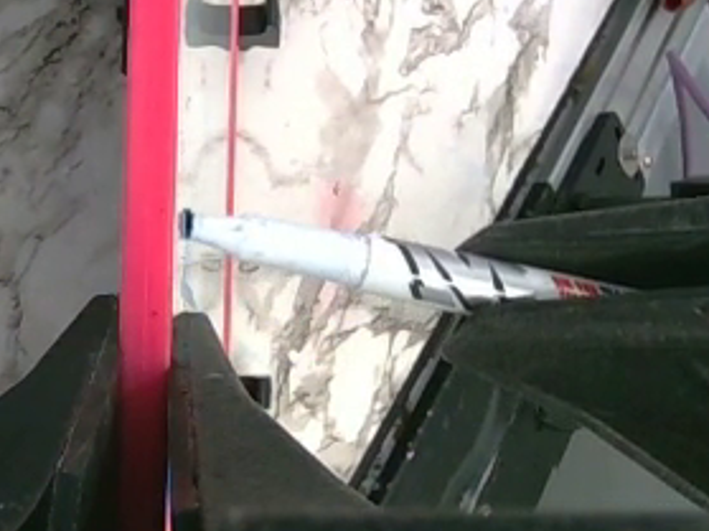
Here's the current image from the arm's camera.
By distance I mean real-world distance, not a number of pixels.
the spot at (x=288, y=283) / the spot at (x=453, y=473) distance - 16.8 cm
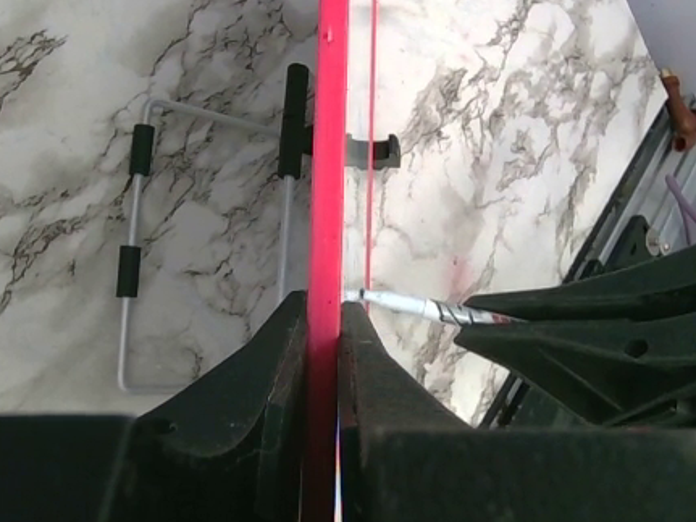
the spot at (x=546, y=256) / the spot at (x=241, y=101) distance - 31.5 cm
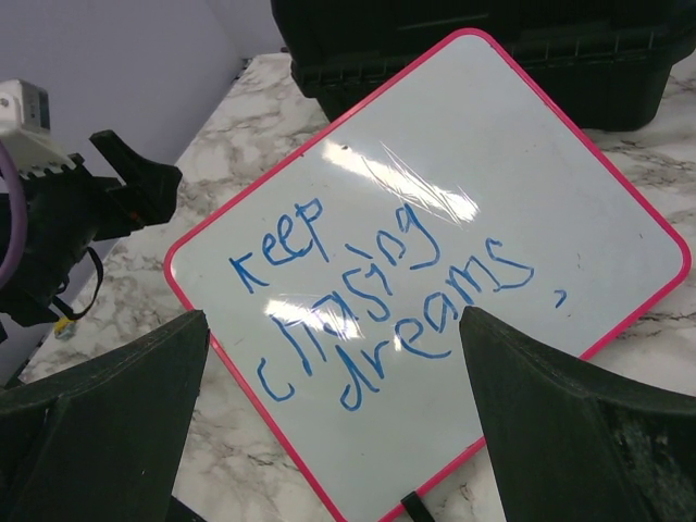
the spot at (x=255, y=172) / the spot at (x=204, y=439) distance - 38.6 cm
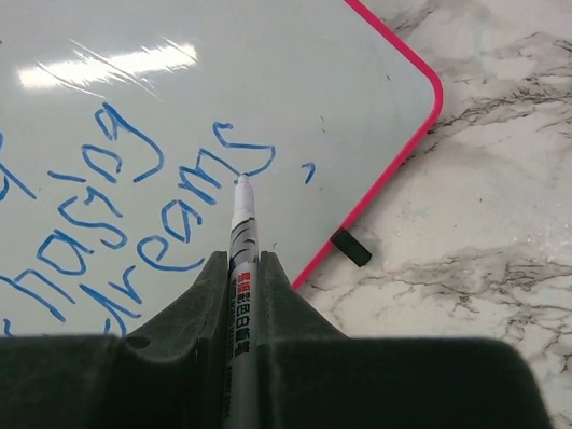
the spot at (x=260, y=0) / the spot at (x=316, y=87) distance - 7.2 cm
